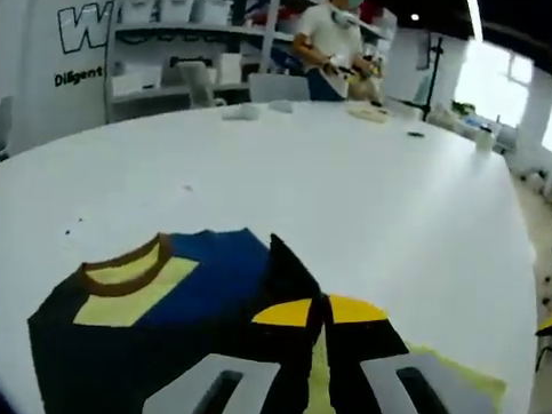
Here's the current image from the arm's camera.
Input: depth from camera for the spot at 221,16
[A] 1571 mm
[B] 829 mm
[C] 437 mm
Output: [A]
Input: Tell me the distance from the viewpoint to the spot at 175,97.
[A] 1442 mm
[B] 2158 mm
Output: [B]
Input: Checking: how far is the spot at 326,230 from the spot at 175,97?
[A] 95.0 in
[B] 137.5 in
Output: [A]
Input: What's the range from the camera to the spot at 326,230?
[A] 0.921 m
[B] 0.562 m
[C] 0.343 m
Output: [C]
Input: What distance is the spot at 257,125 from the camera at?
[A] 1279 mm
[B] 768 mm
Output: [B]
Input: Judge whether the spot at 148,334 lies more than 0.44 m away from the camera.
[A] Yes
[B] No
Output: [B]
